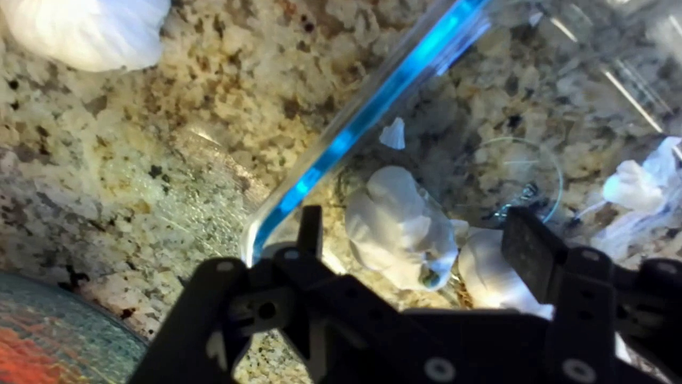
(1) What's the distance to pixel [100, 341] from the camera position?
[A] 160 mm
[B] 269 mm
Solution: A
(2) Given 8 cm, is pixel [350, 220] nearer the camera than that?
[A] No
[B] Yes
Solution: A
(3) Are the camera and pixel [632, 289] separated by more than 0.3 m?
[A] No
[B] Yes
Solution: A
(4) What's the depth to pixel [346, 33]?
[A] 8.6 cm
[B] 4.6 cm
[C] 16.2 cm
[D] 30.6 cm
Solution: C
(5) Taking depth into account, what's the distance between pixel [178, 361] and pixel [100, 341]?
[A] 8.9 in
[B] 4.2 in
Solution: B
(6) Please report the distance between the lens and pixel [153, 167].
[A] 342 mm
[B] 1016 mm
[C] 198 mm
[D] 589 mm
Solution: C
